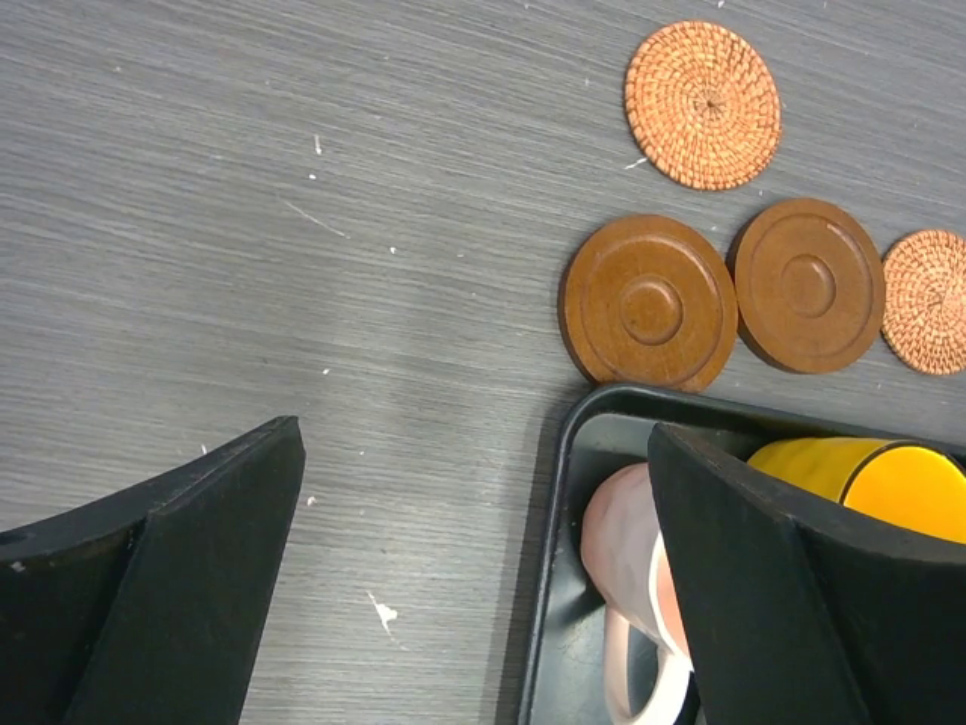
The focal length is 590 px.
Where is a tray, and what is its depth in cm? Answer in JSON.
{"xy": [609, 426], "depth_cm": 33.4}
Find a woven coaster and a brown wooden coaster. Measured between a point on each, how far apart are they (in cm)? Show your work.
Woven coaster: pixel (924, 328), depth ≈ 38.6 cm
Brown wooden coaster: pixel (809, 283), depth ≈ 36.7 cm
Gap in the image plane ≈ 9.2 cm
Depth gap = 38.6 - 36.7 = 1.9 cm
Straight-line distance = √(gap in the image plane² + depth gap²) = √(9.2² + 1.9²) = 9.4 cm
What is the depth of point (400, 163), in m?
0.318
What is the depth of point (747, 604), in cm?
9.4
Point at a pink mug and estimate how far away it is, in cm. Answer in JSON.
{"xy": [622, 542], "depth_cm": 26.8}
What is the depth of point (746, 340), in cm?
35.7
